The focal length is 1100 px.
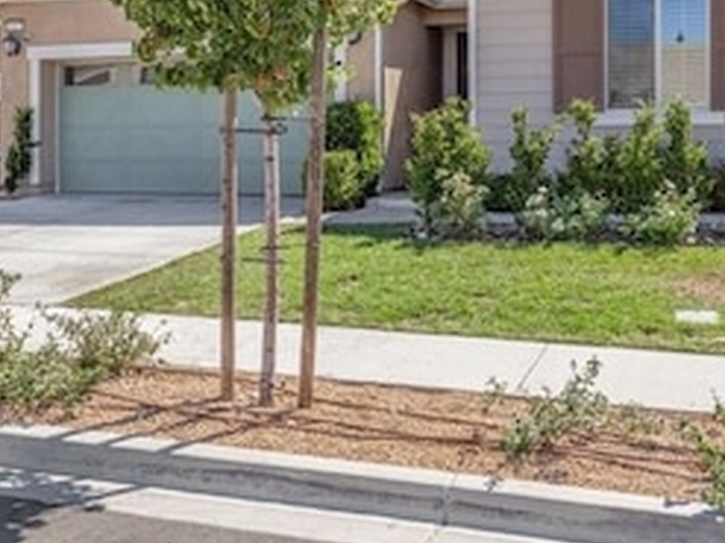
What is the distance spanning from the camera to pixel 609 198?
12.4 m

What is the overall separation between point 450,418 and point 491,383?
0.55 m

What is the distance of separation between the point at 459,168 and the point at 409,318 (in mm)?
3861

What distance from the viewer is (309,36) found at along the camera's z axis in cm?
601

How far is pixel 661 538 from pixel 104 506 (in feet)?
8.22

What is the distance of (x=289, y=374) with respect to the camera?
24.0 feet

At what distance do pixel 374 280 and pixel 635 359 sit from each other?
9.26 ft

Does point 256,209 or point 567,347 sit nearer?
point 567,347

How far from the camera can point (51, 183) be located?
17.6 meters

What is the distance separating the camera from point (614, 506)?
195 inches

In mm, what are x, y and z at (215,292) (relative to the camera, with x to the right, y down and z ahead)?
(-1260, 159, 9518)

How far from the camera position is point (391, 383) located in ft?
23.0

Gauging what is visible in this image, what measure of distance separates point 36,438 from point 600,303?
4662 millimetres

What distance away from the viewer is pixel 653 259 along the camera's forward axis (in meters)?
10.3

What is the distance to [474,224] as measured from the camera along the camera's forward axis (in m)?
11.8

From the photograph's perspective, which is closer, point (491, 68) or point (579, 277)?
point (579, 277)

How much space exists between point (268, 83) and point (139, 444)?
206cm

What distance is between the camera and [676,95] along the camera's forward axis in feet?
44.7

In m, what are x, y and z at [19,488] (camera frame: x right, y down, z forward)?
(-1.69, 1.05, 5.55)

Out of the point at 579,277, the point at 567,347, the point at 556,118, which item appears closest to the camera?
the point at 567,347

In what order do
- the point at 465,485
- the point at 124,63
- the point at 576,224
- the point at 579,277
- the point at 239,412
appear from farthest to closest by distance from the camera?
1. the point at 124,63
2. the point at 576,224
3. the point at 579,277
4. the point at 239,412
5. the point at 465,485

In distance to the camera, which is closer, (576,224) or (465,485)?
(465,485)

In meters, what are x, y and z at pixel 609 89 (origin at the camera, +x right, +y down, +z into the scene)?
(3.17, -2.35, 14.02)
